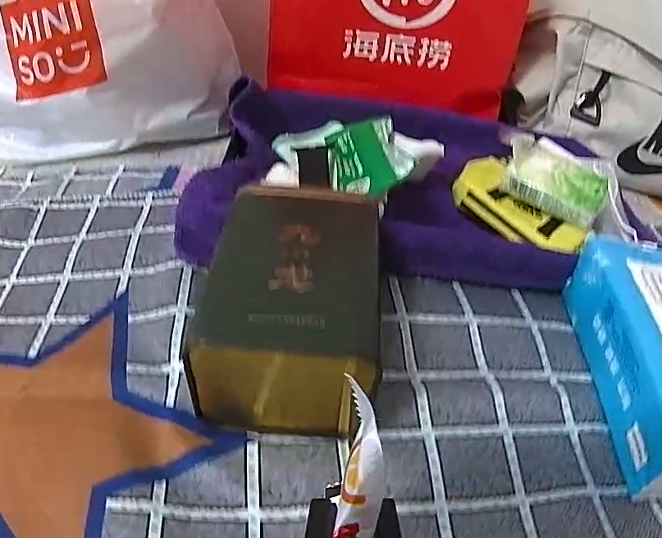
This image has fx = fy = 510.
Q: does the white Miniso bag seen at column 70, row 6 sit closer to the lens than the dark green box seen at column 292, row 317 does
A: no
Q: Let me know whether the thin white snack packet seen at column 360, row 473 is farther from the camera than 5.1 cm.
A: yes
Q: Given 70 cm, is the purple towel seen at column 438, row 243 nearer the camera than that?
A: yes
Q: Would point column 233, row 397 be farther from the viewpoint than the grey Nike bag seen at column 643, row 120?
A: no
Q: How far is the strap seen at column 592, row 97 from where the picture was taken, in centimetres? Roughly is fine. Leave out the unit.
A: 45
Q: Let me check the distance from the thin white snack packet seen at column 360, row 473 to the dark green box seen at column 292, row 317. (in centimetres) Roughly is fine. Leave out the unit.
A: 11
